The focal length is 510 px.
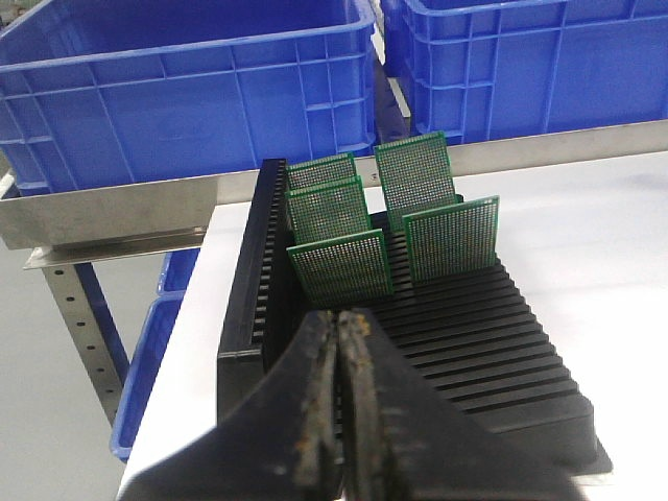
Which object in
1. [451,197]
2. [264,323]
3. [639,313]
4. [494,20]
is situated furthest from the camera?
[494,20]

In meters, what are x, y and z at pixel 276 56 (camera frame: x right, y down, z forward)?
(-0.058, -0.169, 0.508)

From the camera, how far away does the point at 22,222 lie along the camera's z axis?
1.941 ft

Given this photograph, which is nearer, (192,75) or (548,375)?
(548,375)

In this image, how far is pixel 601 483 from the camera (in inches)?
10.09

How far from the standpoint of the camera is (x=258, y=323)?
249 mm

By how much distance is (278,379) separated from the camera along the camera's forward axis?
8.6 centimetres

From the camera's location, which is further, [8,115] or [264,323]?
[8,115]

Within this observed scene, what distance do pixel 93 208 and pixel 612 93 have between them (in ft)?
1.939

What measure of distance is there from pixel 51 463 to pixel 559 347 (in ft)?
4.037

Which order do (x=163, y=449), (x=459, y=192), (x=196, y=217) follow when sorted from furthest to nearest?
(x=196, y=217), (x=459, y=192), (x=163, y=449)

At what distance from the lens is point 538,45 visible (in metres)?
0.522

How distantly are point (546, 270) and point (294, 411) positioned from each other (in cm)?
38.5

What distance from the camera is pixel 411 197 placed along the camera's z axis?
0.436m

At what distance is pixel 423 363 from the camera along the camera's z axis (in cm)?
30.4

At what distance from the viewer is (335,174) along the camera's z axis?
1.429ft

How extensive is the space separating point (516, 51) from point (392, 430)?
0.532m

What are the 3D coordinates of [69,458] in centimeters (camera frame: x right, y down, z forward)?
(-60.4, 52.7, 117.4)

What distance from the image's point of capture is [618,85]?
55.7 centimetres

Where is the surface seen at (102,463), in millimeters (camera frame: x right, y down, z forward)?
(-515, 525, 1146)

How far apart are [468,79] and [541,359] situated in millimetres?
341

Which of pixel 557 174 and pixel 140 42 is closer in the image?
pixel 557 174

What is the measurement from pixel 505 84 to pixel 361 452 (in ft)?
1.736
